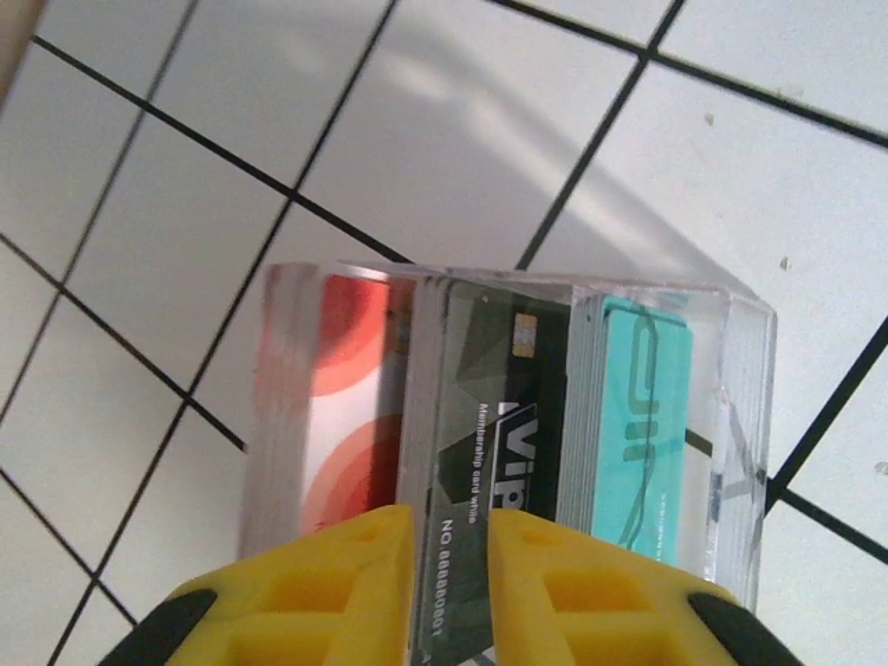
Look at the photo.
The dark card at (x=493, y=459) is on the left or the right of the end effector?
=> Right
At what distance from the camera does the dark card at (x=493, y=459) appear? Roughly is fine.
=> Roughly 14 cm
